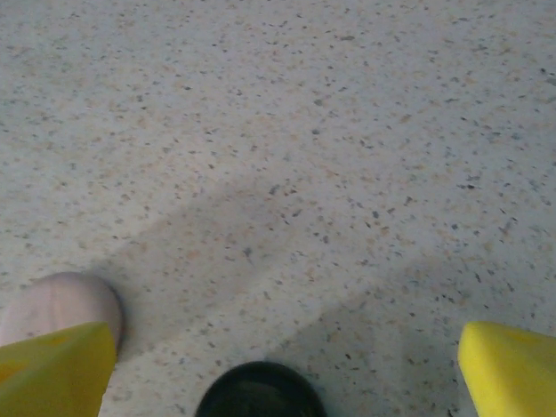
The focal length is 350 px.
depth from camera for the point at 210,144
approx. 17.9 centimetres
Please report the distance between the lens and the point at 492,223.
approx. 14.5 centimetres
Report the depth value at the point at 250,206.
approx. 16.4 centimetres
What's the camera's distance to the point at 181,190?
approx. 17.2 centimetres
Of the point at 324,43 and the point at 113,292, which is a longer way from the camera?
the point at 324,43
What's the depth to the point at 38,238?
approx. 17.5 centimetres
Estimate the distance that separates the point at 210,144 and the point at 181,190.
approx. 2.8 centimetres
